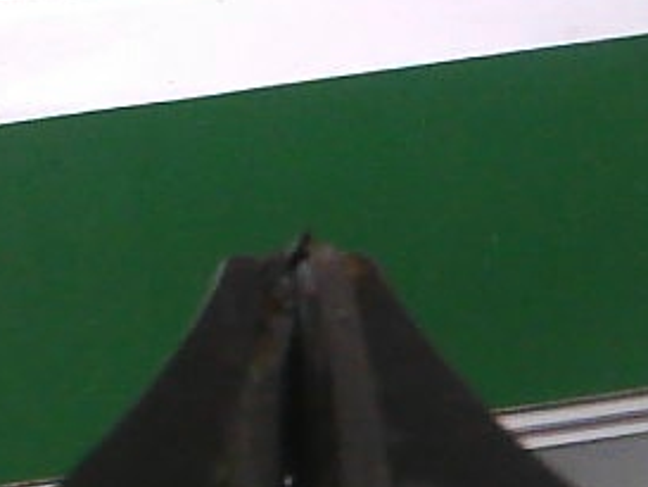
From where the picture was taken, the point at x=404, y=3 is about 56.8 cm away.
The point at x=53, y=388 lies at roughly 36.3 cm from the camera.
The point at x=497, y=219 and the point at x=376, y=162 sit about 4.8 cm from each other.
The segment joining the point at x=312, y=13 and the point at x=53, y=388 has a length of 26.8 cm.
